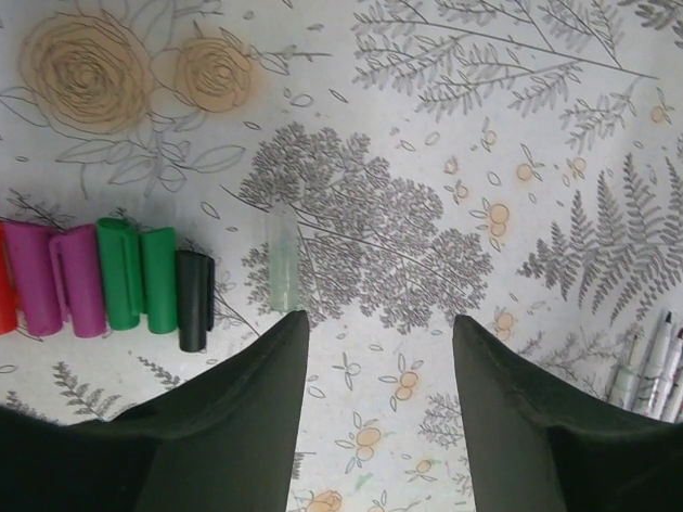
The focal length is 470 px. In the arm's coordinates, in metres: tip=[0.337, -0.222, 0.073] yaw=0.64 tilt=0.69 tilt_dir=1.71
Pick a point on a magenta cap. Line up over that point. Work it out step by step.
Magenta cap: pixel (73, 246)
Spot straight below the gripper: (330, 268)
Error right in the picture ≈ -0.094 m
Error up in the picture ≈ 0.020 m
Picture right, in the arm's axes = (cos(yaw), sin(yaw)) = (cos(0.64), sin(0.64)) = (0.802, 0.597)
Picture up, in the arm's axes = (-sin(yaw), cos(yaw)) = (-0.597, 0.802)
Move = error right · picture right + error up · picture up = -0.094 · (0.802, 0.597) + 0.020 · (-0.597, 0.802) = (-0.087, -0.040) m
New position = tip + move = (0.337, -0.222) + (-0.087, -0.040) = (0.250, -0.262) m
Length of the move = √((-0.087)² + (-0.040)²) = 0.096 m
Lined up already (within 0.02 m)? 0.096 ≥ 0.02, so no
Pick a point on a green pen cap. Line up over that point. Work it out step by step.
Green pen cap: pixel (159, 241)
Spot straight below the gripper: (330, 268)
Error right in the picture ≈ -0.066 m
Error up in the picture ≈ 0.020 m
Picture right, in the arm's axes = (cos(yaw), sin(yaw)) = (cos(0.64), sin(0.64)) = (0.802, 0.597)
Picture up, in the arm's axes = (-sin(yaw), cos(yaw)) = (-0.597, 0.802)
Move = error right · picture right + error up · picture up = -0.066 · (0.802, 0.597) + 0.020 · (-0.597, 0.802) = (-0.065, -0.023) m
New position = tip + move = (0.337, -0.222) + (-0.065, -0.023) = (0.272, -0.245) m
Length of the move = √((-0.065)² + (-0.023)²) = 0.069 m
Lined up already (within 0.02 m)? 0.069 ≥ 0.02, so no
